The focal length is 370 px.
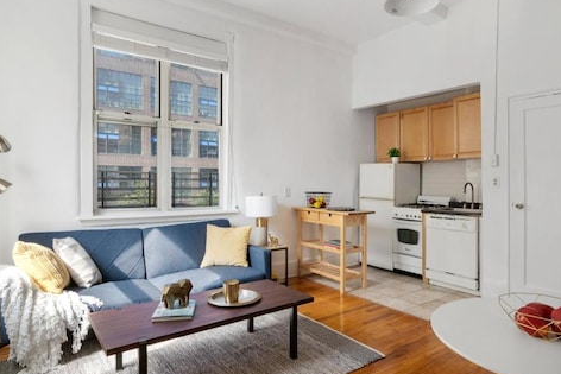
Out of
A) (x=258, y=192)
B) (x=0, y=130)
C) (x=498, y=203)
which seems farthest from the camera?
(x=258, y=192)

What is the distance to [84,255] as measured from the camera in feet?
9.71

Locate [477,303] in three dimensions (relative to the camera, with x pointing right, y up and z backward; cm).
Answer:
(81, -48, -145)

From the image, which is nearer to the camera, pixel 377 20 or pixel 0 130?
pixel 0 130

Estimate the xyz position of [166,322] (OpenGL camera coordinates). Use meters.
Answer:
(-0.64, -0.77, -2.09)

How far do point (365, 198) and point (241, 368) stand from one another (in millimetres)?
3374

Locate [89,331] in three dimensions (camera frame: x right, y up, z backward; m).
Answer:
(-1.41, -1.08, -2.75)

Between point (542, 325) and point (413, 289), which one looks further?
point (413, 289)

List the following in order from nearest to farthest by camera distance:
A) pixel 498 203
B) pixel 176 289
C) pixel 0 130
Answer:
1. pixel 176 289
2. pixel 0 130
3. pixel 498 203

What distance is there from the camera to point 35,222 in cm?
316

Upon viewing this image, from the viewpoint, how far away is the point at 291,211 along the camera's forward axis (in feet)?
15.3

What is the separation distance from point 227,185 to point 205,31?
5.44ft

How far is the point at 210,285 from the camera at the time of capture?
2.98 metres

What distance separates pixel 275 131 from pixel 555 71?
114 inches

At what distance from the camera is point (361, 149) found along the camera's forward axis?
5432mm

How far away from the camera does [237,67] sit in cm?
428

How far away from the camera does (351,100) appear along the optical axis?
5.33m

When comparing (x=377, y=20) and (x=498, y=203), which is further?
(x=377, y=20)

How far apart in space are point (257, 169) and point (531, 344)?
3.58 meters

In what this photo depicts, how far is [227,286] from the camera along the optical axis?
7.72 feet

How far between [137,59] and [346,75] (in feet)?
9.16

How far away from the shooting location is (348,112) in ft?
17.4

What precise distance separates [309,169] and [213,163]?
131 centimetres
